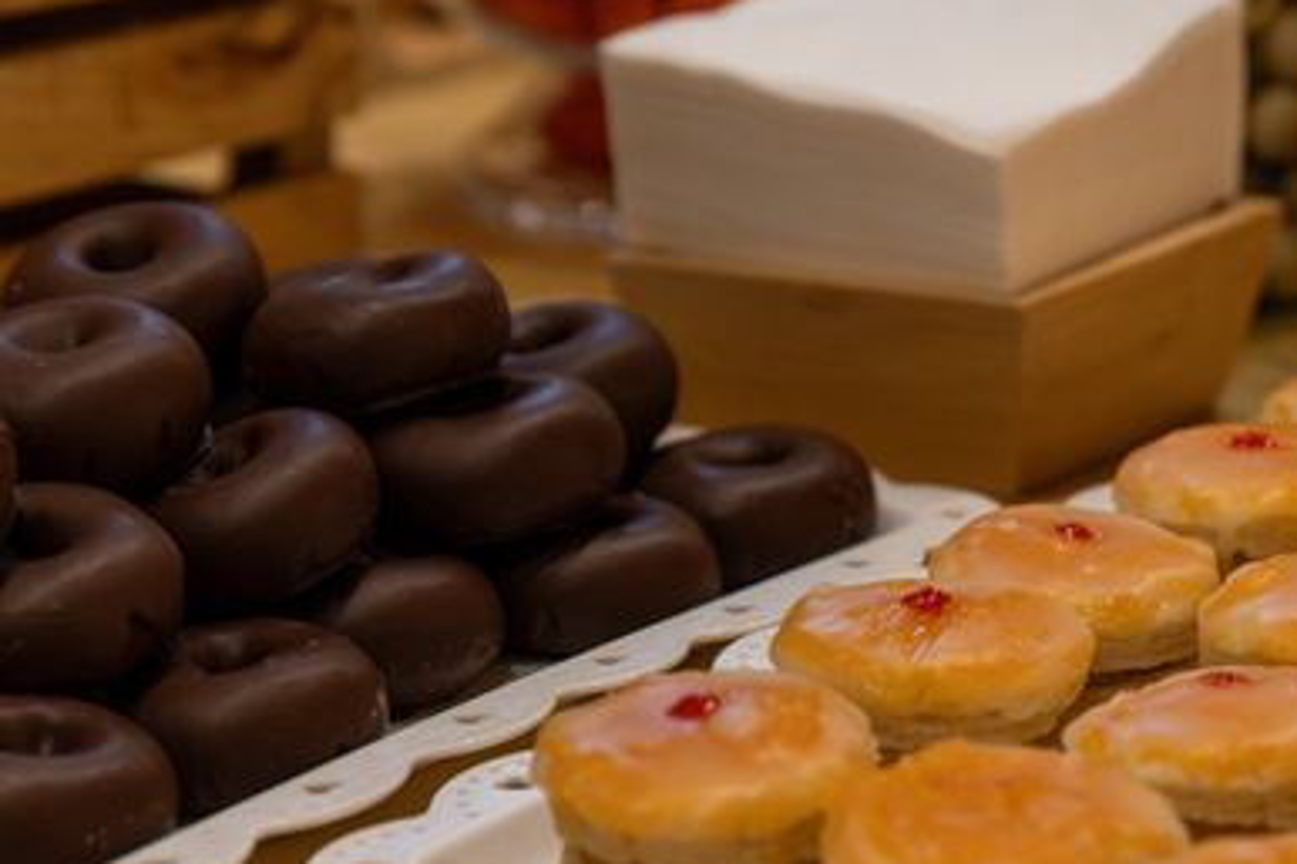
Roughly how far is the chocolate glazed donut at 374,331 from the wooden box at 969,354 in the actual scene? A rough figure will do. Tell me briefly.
180mm
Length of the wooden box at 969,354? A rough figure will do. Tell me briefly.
Roughly 127mm.
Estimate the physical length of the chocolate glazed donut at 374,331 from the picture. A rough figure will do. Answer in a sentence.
I'd guess 50mm.
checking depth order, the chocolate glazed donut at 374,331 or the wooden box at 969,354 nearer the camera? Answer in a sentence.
The chocolate glazed donut is closer.
